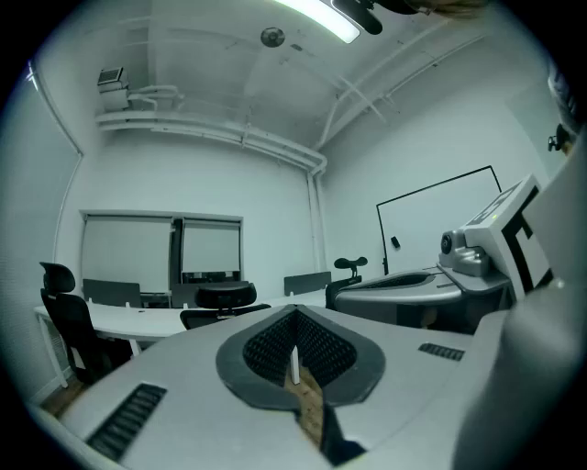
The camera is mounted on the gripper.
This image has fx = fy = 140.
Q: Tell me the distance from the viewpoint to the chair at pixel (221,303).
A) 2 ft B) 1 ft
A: A
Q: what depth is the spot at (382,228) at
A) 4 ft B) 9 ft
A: A
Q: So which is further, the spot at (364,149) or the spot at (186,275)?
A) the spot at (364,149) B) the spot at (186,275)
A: A
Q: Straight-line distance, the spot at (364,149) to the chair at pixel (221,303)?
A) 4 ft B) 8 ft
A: B
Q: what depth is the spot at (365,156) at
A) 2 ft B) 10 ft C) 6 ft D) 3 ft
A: C
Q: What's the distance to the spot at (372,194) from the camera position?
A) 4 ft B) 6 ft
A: B
